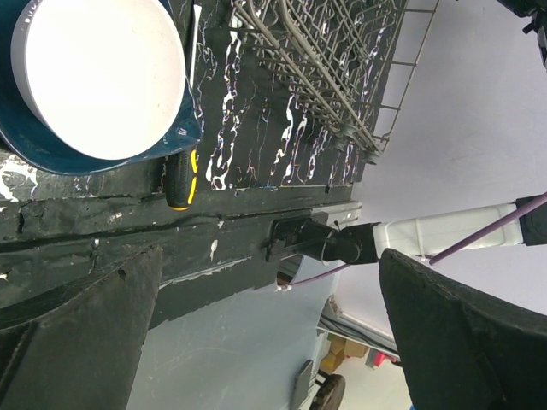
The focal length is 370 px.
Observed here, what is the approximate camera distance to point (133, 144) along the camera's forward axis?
10.10 inches

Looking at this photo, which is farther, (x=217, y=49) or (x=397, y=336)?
(x=217, y=49)

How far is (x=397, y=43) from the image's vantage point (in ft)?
2.667

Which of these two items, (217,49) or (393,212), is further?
(393,212)

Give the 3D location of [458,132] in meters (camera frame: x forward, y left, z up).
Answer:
(0.762, -0.384, 0.150)

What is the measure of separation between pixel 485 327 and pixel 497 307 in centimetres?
1.3

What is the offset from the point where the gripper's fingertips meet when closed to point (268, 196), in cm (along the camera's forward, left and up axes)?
(41.8, 0.5, 3.3)

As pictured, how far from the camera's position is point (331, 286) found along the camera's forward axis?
91.9 centimetres

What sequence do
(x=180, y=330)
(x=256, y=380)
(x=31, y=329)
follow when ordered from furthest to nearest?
(x=256, y=380), (x=180, y=330), (x=31, y=329)

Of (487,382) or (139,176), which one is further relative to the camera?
(139,176)

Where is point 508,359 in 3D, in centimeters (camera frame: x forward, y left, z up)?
(6.7, -4.3, -2.8)

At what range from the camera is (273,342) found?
72.1cm

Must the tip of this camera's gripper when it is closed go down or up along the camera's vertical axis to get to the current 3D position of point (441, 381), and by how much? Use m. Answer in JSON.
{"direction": "down", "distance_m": 0.026}

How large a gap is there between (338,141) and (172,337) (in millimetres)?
385

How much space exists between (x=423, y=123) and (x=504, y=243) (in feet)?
1.305

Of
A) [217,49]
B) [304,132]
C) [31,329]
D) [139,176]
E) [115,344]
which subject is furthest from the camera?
[304,132]

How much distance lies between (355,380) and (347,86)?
2432 millimetres

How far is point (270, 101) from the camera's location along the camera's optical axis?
18.86 inches

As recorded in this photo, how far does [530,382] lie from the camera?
0.061 metres

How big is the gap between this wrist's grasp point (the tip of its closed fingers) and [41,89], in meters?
0.156

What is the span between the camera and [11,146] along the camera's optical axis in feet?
0.729

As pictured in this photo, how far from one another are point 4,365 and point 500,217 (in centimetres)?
53.3

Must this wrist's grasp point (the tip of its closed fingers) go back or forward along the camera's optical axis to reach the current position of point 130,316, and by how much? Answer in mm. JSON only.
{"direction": "back", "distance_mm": 32}

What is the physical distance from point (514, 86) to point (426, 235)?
0.405 metres

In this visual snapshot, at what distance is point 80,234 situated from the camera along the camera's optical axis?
319mm

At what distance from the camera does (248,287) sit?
57.0 cm

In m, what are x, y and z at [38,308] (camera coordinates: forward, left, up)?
(0.082, 0.053, -0.023)
